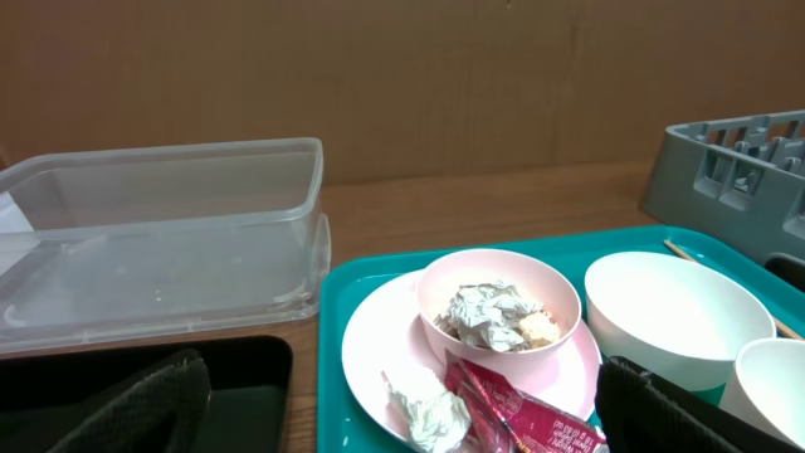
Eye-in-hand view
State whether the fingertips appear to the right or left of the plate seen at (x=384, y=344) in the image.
right

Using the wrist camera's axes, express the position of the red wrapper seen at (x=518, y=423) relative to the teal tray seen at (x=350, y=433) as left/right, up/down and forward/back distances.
right by 101 mm, up by 22 mm, back by 32 mm

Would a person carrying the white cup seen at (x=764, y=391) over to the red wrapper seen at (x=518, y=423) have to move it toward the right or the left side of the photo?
left

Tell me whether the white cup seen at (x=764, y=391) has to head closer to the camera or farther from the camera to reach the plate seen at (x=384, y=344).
farther

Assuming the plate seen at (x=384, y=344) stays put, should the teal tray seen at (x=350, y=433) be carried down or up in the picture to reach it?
up

